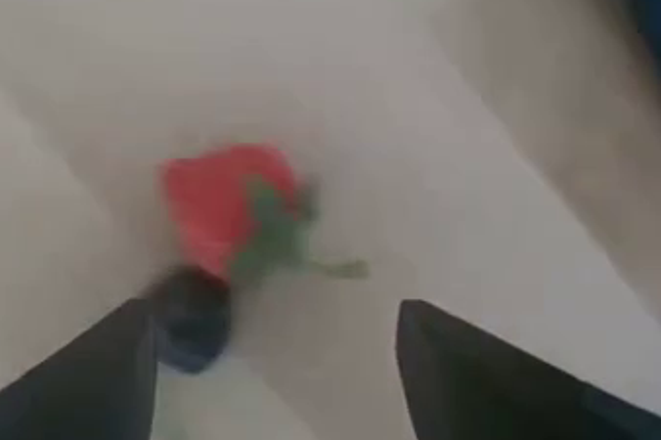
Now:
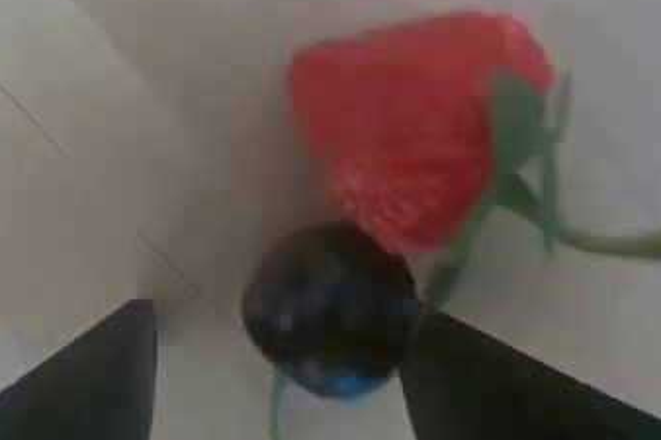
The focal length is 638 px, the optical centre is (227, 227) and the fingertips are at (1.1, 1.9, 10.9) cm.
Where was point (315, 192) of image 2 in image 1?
[182, 248]
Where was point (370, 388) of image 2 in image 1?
[209, 365]
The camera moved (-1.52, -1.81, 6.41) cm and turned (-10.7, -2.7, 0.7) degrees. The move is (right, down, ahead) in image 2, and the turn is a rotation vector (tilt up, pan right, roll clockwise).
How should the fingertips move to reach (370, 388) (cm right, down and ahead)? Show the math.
Match in image 1: (209, 365)
Lens distortion: small
With the camera's turn undone = (209, 365) rotated by (10.7, 2.7, -0.7) degrees = (240, 244)
Disparity in y = 244 − 388 = -144 px
Pixels from centre = 244 − 227 = 17 px
Depth = (focal length × move down − pixels from centre × move ahead) ÷ disparity = (638 × (-1.81) − 17 × 6.41) ÷ (-144) = (-1154.78 − 108.97) ÷ (-144) = -1263.75 ÷ (-144) = 8.8 cm
Right of the camera = (x − centre x) × depth ÷ focal length = (370 − 227) × 8.8 ÷ 638 = 2.0 cm
Down from the camera = (y − centre y) × depth ÷ focal length = (388 − 227) × 8.8 ÷ 638 = 2.2 cm
From the fingertips = (right, down, depth) − fingertips = (2.0, 2.2, 8.8) − (1.1, 1.9, 10.9) = (0.9, 0.3, -2.1) cm
Between the fingers? yes
